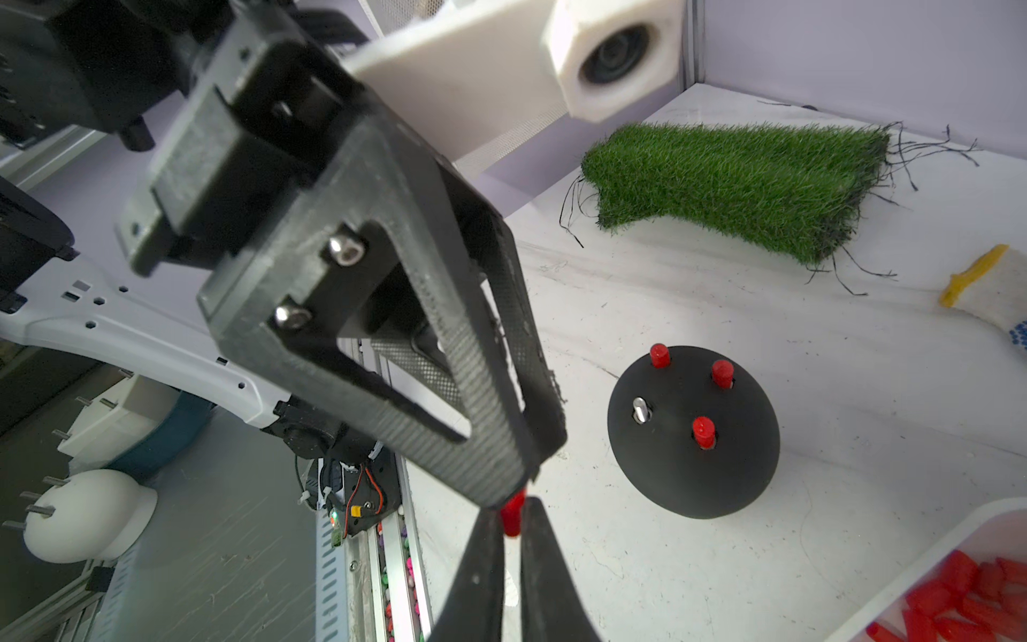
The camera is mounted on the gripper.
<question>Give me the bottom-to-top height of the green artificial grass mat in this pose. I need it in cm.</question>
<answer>about 6.6 cm</answer>
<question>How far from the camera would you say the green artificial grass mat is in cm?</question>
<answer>about 36.6 cm</answer>
